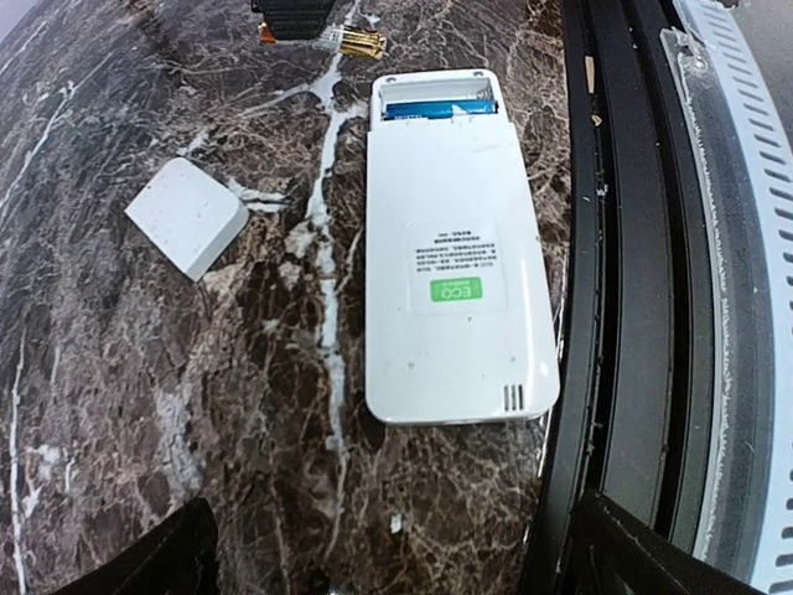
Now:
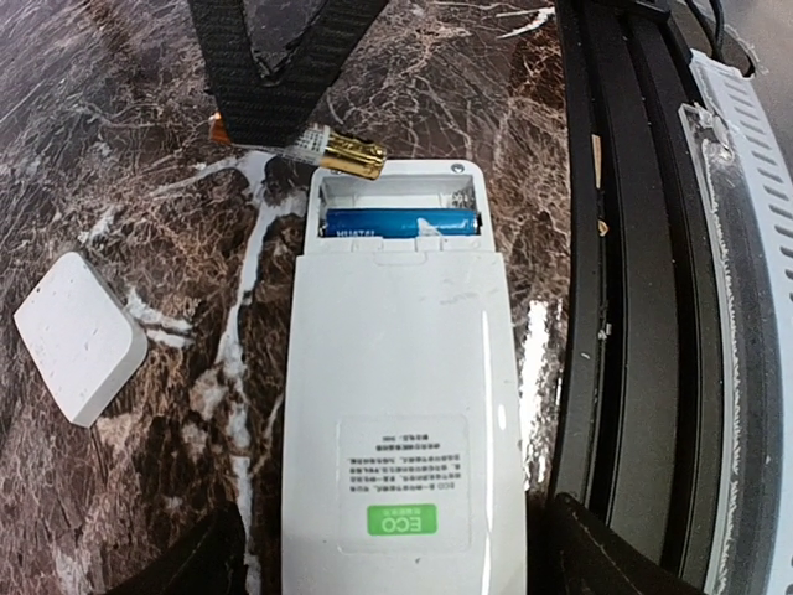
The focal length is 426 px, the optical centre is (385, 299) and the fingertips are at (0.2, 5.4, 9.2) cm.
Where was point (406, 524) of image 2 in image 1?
[459, 292]
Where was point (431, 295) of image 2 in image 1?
[465, 147]
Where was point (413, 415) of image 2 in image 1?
[458, 219]
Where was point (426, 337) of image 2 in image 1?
[464, 172]
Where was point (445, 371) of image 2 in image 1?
[479, 191]
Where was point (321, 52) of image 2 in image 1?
out of view
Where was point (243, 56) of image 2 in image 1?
out of view
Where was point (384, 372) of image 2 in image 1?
[436, 194]
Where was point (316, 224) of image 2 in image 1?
[379, 114]
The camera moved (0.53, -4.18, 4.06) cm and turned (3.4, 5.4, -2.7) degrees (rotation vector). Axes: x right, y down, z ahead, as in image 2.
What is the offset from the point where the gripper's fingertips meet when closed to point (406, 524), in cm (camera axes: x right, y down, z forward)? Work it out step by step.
Same point in image 1: (459, 292)
Lens distortion: too large to triangulate
Depth by eye ≈ 8.2 cm
Right of the camera ≈ 0.4 cm
Down from the camera ≈ 4.8 cm
From the fingertips = (right, down, depth) − fingertips = (0.4, 4.8, 8.2) − (0.2, 5.4, 9.2) = (0.2, -0.6, -1.0) cm
If I closed now, would that point be between the fingertips? yes
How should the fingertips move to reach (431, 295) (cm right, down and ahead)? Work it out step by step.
Same point in image 1: (465, 147)
Lens distortion: too large to triangulate
Depth by eye ≈ 10.3 cm
Right of the camera = (x − centre x) × depth / focal length = (431 − 385) × 10.3 / 426 = 1.1 cm
Down from the camera = (y − centre y) × depth / focal length = (295 − 299) × 10.3 / 426 = -0.1 cm
From the fingertips = (right, down, depth) − fingertips = (1.1, -0.1, 10.3) − (0.2, 5.4, 9.2) = (0.9, -5.5, 1.1) cm
If I closed now, would that point be between the fingertips? no
